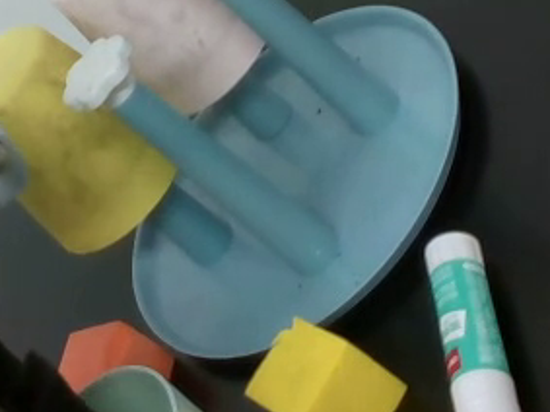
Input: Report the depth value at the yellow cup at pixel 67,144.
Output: Approximately 39.5 cm
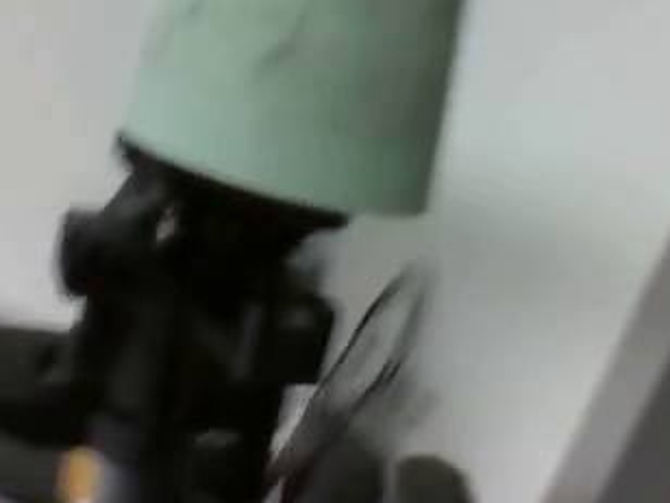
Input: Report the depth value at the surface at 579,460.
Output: Approximately 71.0 cm
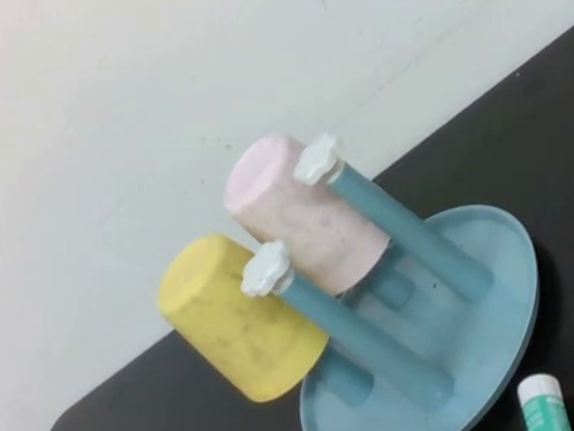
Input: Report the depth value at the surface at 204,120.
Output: Approximately 57.1 cm
